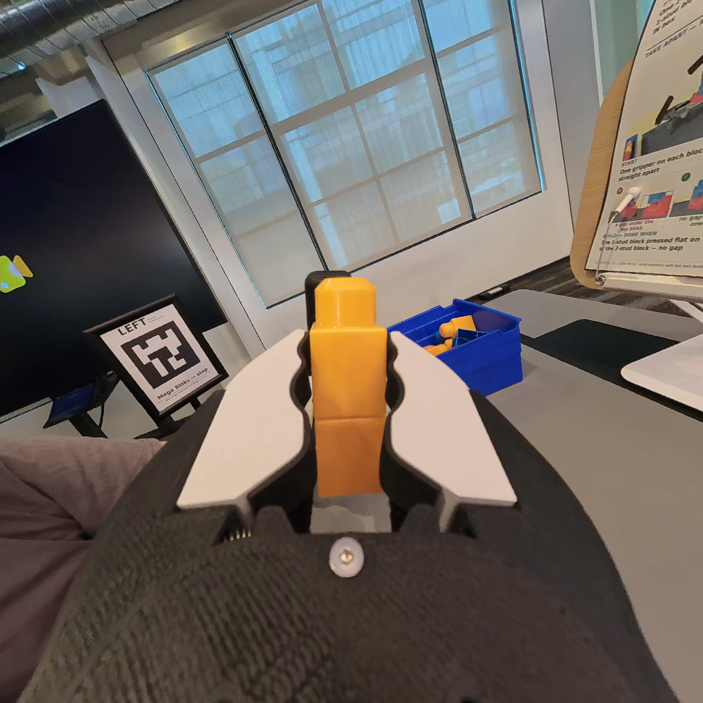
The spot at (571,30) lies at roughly 2.3 metres from the camera.
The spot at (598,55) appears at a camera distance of 2.2 metres.
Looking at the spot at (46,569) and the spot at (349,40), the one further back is the spot at (349,40).
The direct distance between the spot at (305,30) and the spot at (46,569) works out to 3.5 metres.
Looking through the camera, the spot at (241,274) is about 2.8 metres away.
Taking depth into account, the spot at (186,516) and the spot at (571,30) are 3.8 metres apart.
